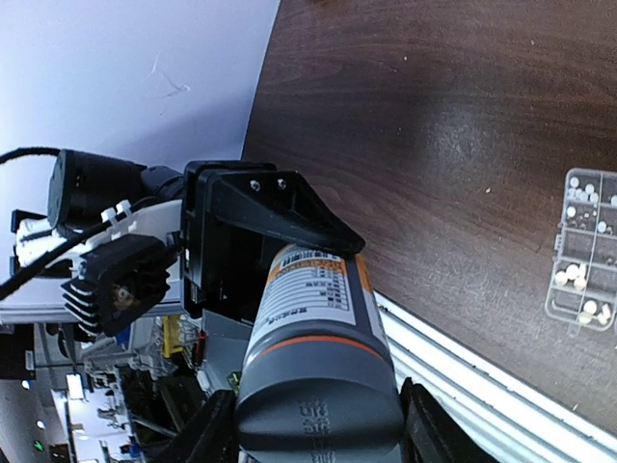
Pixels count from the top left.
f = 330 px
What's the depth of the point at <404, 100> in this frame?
About 36.3 cm.
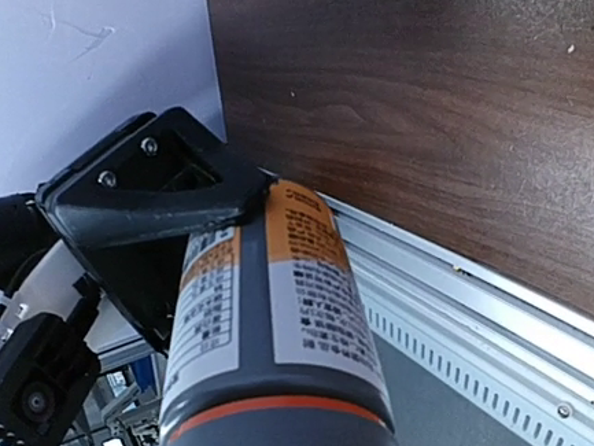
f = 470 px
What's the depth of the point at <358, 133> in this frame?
About 40.5 cm.
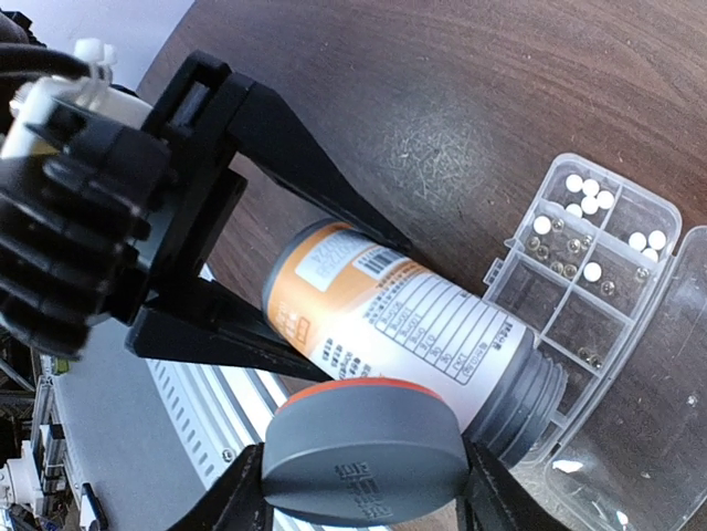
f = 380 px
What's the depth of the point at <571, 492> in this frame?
About 13.0 cm.
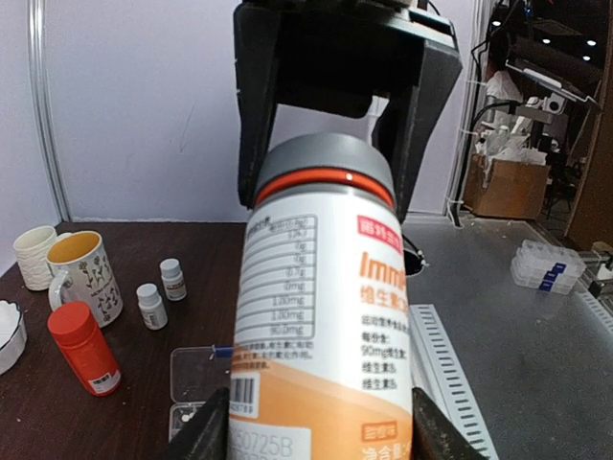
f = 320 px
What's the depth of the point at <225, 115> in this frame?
About 62.8 cm.
